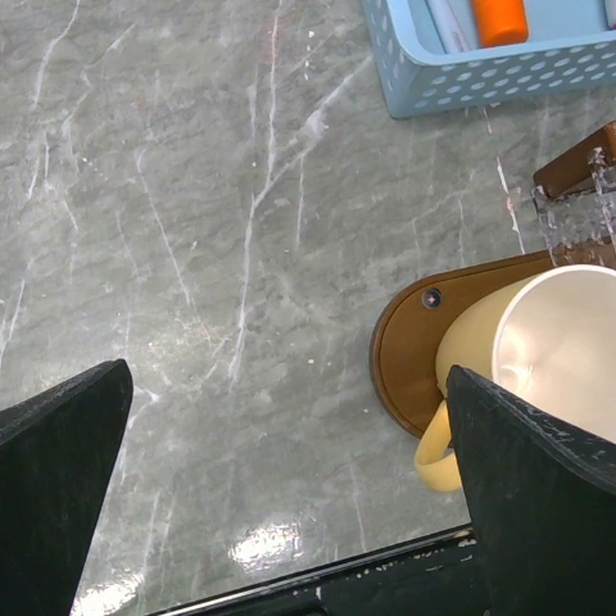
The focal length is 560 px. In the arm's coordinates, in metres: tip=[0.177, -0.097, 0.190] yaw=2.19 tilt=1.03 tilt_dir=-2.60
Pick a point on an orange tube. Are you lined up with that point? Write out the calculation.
Orange tube: pixel (497, 28)
Spot straight below the gripper: (259, 381)
Gap right in the picture ≈ 0.139 m
Gap up in the picture ≈ 0.216 m
Picture right, in the arm's axes = (cos(yaw), sin(yaw)) = (cos(2.19), sin(2.19)) = (-0.580, 0.814)
Picture up, in the arm's axes = (-sin(yaw), cos(yaw)) = (-0.814, -0.580)
Move = gap right × picture right + gap up × picture up = 0.139 × (-0.580, 0.814) + 0.216 × (-0.814, -0.580) = (-0.256, -0.012) m
Goal = tip + move = (0.177, -0.097) + (-0.256, -0.012) = (-0.079, -0.109) m
Distance to move = √((-0.256)² + (-0.012)²) = 0.256 m
Lined up (within 0.02 m)? 0.256 ≥ 0.02, so no
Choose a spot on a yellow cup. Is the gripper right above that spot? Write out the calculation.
Yellow cup: pixel (569, 339)
Spot straight below the gripper: (259, 381)
Gap right in the picture ≈ 0.154 m
Gap up in the picture ≈ 0.023 m
Picture right, in the arm's axes = (cos(yaw), sin(yaw)) = (cos(2.19), sin(2.19)) = (-0.580, 0.814)
Picture up, in the arm's axes = (-sin(yaw), cos(yaw)) = (-0.814, -0.580)
Move = gap right × picture right + gap up × picture up = 0.154 × (-0.580, 0.814) + 0.023 × (-0.814, -0.580) = (-0.108, 0.112) m
Goal = tip + move = (0.177, -0.097) + (-0.108, 0.112) = (0.069, 0.015) m
Distance to move = √((-0.108)² + 0.112²) = 0.156 m
Lined up (within 0.02 m)? 0.156 ≥ 0.02, so no
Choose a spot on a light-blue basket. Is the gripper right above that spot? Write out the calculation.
Light-blue basket: pixel (576, 57)
Spot straight below the gripper: (259, 381)
Gap right in the picture ≈ 0.169 m
Gap up in the picture ≈ 0.180 m
Picture right, in the arm's axes = (cos(yaw), sin(yaw)) = (cos(2.19), sin(2.19)) = (-0.580, 0.814)
Picture up, in the arm's axes = (-sin(yaw), cos(yaw)) = (-0.814, -0.580)
Move = gap right × picture right + gap up × picture up = 0.169 × (-0.580, 0.814) + 0.180 × (-0.814, -0.580) = (-0.245, 0.033) m
Goal = tip + move = (0.177, -0.097) + (-0.245, 0.033) = (-0.068, -0.064) m
Distance to move = √((-0.245)² + 0.033²) = 0.247 m
Lined up (within 0.02 m)? 0.247 ≥ 0.02, so no
